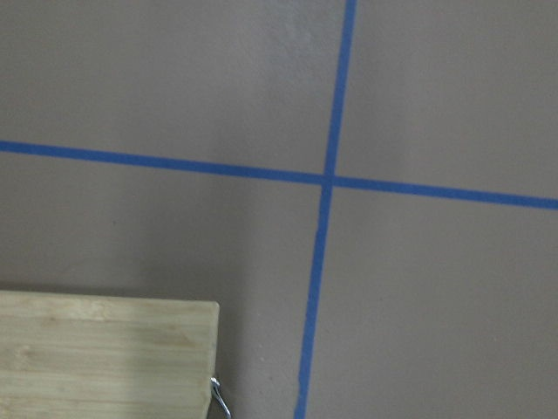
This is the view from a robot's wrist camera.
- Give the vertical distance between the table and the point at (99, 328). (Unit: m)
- around 0.018 m
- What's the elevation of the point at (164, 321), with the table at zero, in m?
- around 0.018 m
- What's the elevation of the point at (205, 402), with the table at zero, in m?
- around 0.016 m
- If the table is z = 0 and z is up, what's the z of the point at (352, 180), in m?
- around 0.000 m
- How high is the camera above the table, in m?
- around 0.371 m
